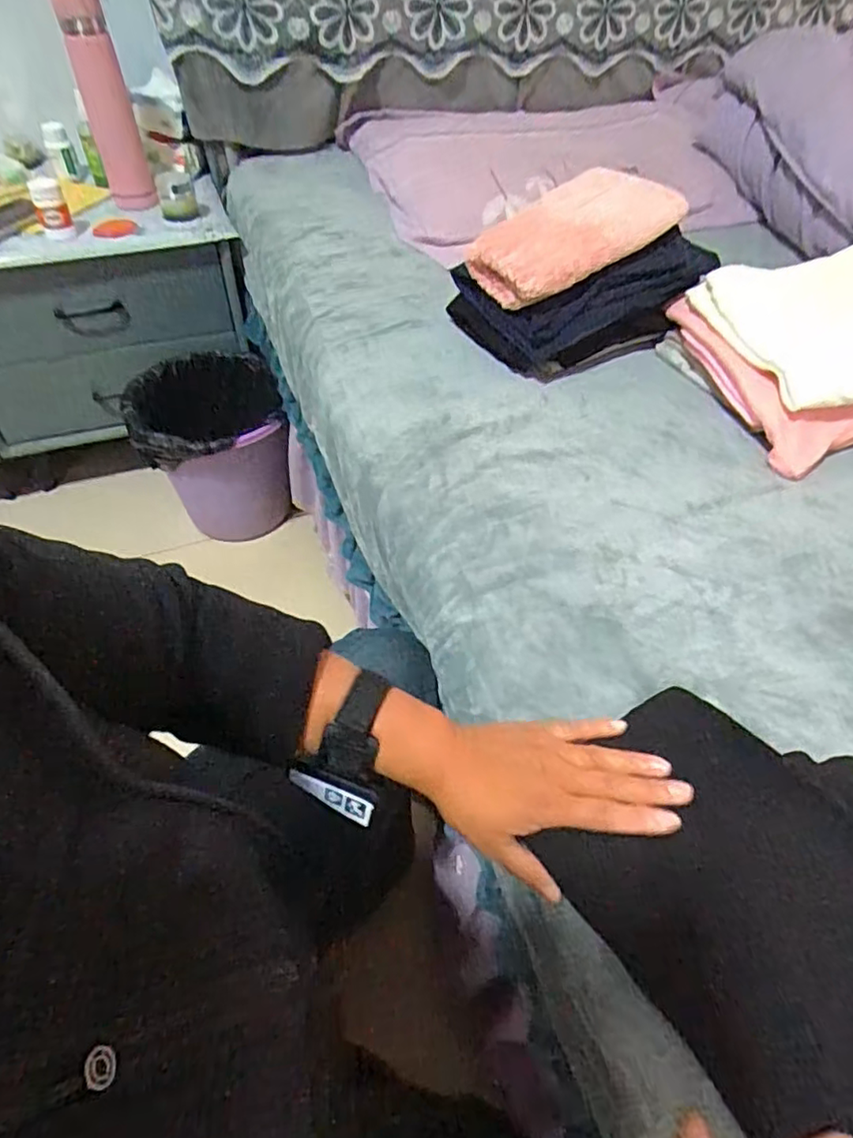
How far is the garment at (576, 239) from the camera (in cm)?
70.3
